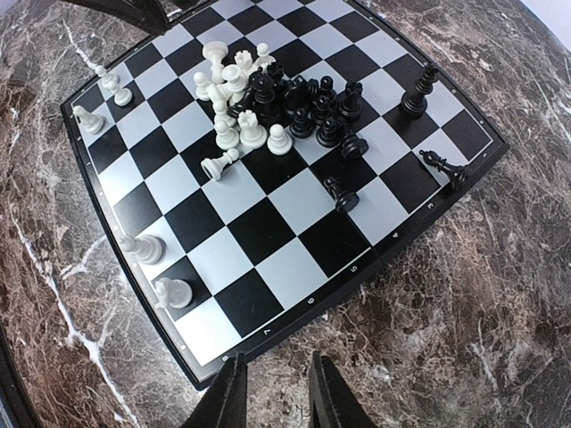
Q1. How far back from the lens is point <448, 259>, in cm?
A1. 18.6 cm

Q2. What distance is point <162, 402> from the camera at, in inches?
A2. 7.2 in

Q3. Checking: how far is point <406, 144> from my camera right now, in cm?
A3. 19.0 cm

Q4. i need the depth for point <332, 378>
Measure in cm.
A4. 7.6 cm

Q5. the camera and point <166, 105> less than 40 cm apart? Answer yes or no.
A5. Yes

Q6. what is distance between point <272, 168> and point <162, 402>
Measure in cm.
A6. 18.3 cm

